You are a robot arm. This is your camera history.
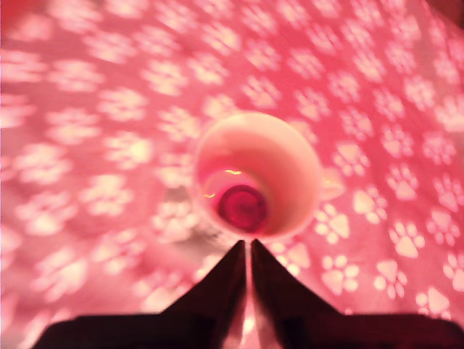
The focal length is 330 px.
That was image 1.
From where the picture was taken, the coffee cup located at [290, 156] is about 224 millimeters away.
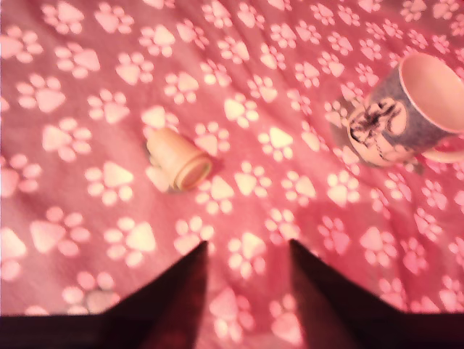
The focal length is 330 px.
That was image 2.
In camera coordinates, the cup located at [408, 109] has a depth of 269 millimeters.
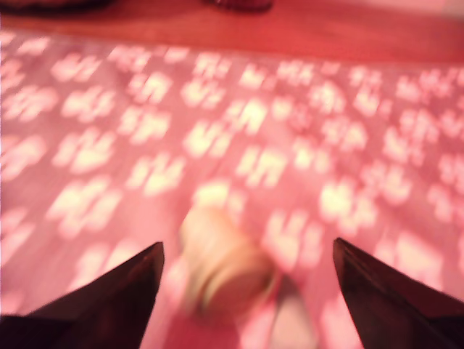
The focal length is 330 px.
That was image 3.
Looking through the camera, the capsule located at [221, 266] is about 125 millimeters away.
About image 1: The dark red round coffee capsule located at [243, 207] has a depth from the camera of 267 millimeters.
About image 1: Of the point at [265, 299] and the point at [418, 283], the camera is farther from the point at [418, 283].
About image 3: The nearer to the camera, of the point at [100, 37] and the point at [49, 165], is the point at [49, 165].
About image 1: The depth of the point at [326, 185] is 291 millimeters.
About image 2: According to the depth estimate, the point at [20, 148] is 225 millimeters from the camera.
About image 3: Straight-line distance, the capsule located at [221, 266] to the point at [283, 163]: 105 millimeters.
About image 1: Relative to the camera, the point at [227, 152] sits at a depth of 242 millimeters.
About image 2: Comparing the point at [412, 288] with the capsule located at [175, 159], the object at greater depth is the point at [412, 288].
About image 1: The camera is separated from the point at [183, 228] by 253 millimeters.
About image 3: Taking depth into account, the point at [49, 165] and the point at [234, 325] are 134 millimeters apart.
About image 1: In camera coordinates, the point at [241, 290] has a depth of 101 millimeters.
